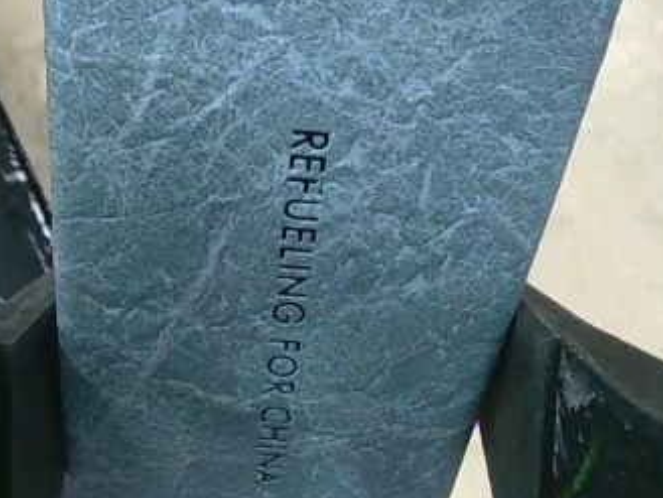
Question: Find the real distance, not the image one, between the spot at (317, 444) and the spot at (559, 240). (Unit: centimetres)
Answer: The Euclidean distance from the spot at (317, 444) to the spot at (559, 240) measures 24.3 cm.

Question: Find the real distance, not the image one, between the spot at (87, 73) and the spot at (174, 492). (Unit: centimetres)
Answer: The Euclidean distance from the spot at (87, 73) to the spot at (174, 492) measures 7.3 cm.

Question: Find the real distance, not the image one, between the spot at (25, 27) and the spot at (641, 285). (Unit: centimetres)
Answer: The Euclidean distance from the spot at (25, 27) to the spot at (641, 285) measures 33.7 cm.

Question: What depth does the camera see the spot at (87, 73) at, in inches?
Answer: From the lens, the spot at (87, 73) is about 3.5 in away.

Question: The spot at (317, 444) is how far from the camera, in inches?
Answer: The spot at (317, 444) sits 5.0 in from the camera.

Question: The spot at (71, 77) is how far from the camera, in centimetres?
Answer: The z-distance from the camera to the spot at (71, 77) is 8.9 cm.

